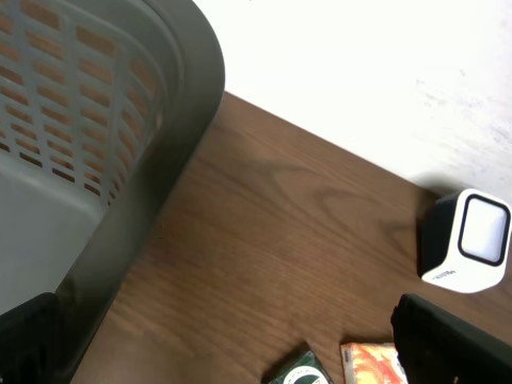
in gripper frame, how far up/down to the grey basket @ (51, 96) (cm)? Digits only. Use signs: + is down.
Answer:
-2.3
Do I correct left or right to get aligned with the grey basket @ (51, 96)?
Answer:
left
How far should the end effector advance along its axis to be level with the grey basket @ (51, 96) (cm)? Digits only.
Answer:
19.2
